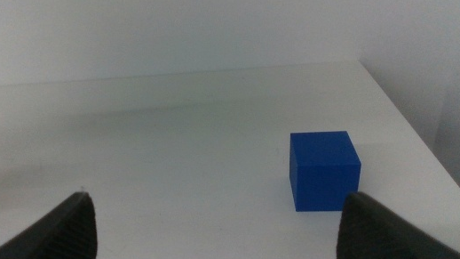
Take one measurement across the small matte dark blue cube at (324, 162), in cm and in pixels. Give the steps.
True span: about 6.8 cm
Opposite edges: (324, 132), (325, 210)
Span in pixels = sqrt((325 - 324)^2 + (210 - 132)^2) = 78 px
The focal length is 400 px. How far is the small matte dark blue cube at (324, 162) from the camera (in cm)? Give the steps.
Depth = focal length * true span / span in pixels = 400 * 6.8 / 78 = 34.9 cm
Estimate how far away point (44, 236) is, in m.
0.09
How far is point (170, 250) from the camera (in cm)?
32.5
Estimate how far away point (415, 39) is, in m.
0.60
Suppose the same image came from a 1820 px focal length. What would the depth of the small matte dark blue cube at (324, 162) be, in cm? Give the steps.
Depth = focal length * true span / span in pixels = 1820 * 6.8 / 78 = 158.7 cm
